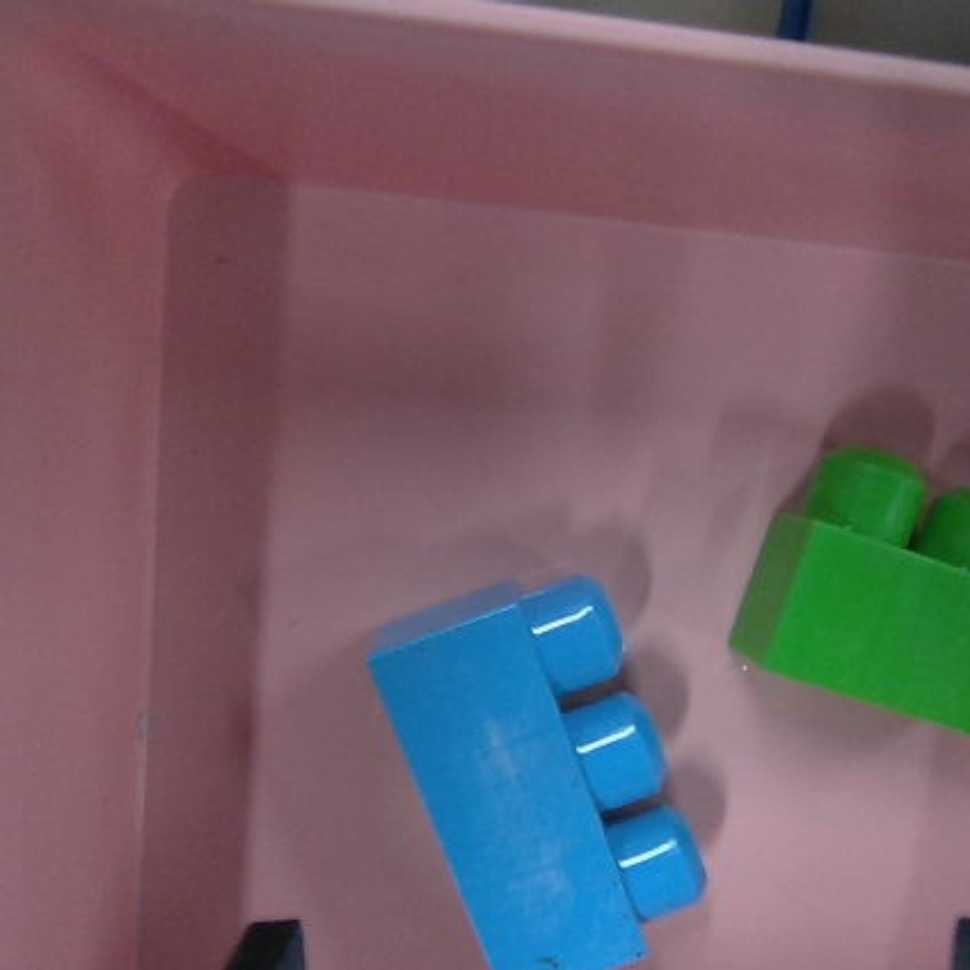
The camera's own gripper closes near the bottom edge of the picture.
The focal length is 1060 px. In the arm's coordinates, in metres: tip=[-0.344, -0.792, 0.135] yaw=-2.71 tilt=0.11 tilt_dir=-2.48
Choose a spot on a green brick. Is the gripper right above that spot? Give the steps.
Green brick: pixel (923, 630)
Going straight down, the gripper lands at: (570, 759)
Offset right in the image ≈ 0.086 m
Offset up in the image ≈ 0.027 m
Image right, in the arm's axes = (cos(yaw), sin(yaw)) = (cos(-2.71), sin(-2.71)) = (-0.908, -0.418)
Image up, in the arm's axes = (-sin(yaw), cos(yaw)) = (0.418, -0.908)
Move = offset right × image right + offset up × image up = 0.086 × (-0.908, -0.418) + 0.027 × (0.418, -0.908) = (-0.067, -0.060) m
Target = tip + move = (-0.344, -0.792) + (-0.067, -0.060) = (-0.411, -0.852) m
Distance to move = √((-0.067)² + (-0.060)²) = 0.090 m
Lined up (within 0.02 m)? 0.090 ≥ 0.02, so no
